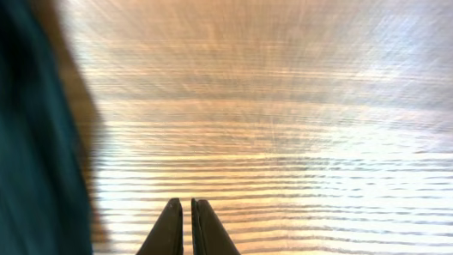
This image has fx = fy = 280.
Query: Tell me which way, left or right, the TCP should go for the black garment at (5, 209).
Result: left
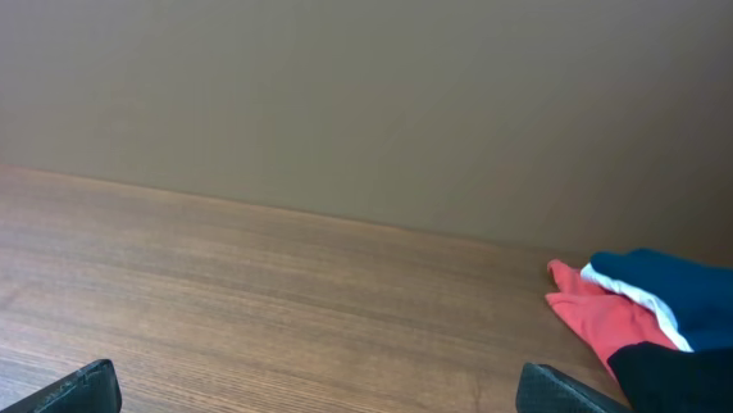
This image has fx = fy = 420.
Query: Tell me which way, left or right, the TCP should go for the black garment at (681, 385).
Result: right
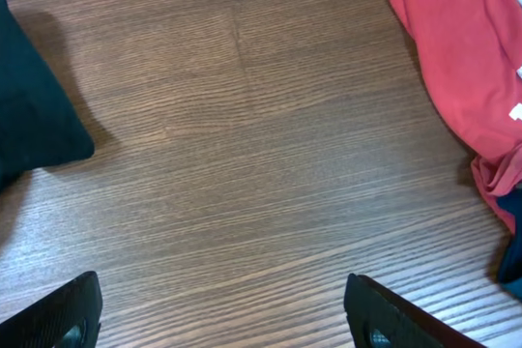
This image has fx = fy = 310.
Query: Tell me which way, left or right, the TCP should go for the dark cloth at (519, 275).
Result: right
